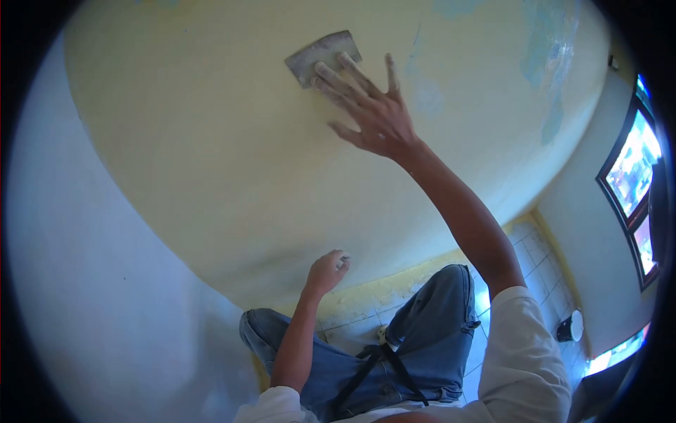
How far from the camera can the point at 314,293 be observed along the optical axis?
1.617ft

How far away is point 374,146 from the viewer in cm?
32.8

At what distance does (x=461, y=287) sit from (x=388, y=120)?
1.573ft

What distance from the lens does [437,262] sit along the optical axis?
49.21 inches

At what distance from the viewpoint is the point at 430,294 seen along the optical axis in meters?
0.549

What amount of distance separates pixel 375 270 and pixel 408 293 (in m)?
0.280

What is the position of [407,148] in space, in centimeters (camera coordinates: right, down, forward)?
(11.1, -10.1, 31.8)

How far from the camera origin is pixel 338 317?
1.035 m

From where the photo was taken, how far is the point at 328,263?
1.783ft

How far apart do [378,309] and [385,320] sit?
0.075m

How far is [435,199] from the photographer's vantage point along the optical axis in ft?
1.091

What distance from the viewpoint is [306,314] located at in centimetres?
45.3

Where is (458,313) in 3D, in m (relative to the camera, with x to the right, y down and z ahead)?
(0.322, 0.267, 0.463)

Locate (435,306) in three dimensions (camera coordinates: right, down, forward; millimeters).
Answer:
(269, 254, 504)

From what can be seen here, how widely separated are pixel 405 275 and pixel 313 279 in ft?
2.724

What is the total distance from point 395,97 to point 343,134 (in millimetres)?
101

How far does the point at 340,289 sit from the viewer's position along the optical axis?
109.1 cm
